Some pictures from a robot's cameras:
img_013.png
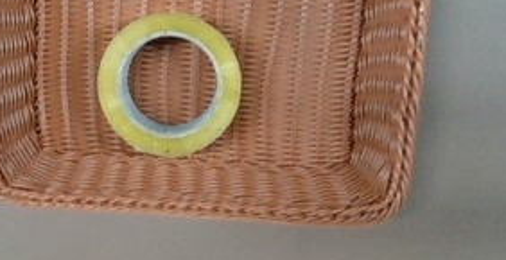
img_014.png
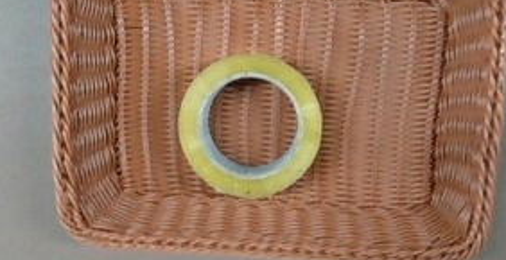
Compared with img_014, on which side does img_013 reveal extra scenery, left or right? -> Right
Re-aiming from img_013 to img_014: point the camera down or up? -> Up
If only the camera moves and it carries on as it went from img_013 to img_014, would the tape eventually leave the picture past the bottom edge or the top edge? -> The bottom edge
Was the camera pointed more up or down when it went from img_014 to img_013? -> Down
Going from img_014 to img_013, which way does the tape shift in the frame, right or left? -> Left
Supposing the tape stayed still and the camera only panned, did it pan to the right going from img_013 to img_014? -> No
